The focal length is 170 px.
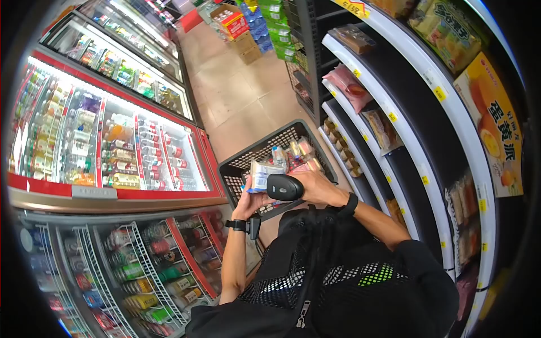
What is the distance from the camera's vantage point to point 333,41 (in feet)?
1.421

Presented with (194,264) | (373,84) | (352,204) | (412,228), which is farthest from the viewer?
(194,264)

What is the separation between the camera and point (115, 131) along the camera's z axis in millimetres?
783

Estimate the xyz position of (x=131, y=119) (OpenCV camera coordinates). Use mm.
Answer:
(-954, -294, 869)

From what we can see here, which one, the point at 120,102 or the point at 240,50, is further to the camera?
the point at 240,50

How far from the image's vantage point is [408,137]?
0.350m

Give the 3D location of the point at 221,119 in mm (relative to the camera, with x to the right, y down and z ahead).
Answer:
(-550, -464, 1785)

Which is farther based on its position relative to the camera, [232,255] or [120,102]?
[120,102]

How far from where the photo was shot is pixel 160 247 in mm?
1078

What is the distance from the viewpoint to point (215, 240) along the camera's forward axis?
41.30 inches

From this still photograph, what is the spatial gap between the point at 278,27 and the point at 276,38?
61 millimetres

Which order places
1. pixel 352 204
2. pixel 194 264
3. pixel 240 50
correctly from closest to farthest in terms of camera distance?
1. pixel 352 204
2. pixel 194 264
3. pixel 240 50

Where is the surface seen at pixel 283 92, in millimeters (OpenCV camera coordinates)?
(121, -724, 1685)

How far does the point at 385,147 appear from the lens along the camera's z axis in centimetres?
54.3

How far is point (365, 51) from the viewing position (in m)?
0.373

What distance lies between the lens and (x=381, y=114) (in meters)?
0.550

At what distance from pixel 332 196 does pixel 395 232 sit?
18.1 centimetres

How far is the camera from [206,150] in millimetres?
1558

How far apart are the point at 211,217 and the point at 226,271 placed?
970 mm

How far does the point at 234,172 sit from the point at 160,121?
821 mm

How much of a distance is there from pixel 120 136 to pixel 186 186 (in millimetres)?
664

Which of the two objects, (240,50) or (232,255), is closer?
(232,255)

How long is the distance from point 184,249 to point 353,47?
1.124 metres
